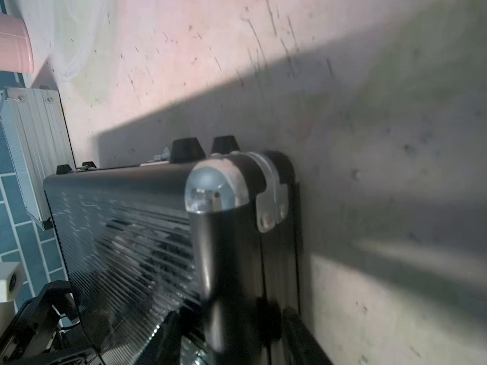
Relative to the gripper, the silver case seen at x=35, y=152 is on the left.
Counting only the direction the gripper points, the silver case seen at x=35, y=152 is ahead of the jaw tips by 26.1 centimetres.
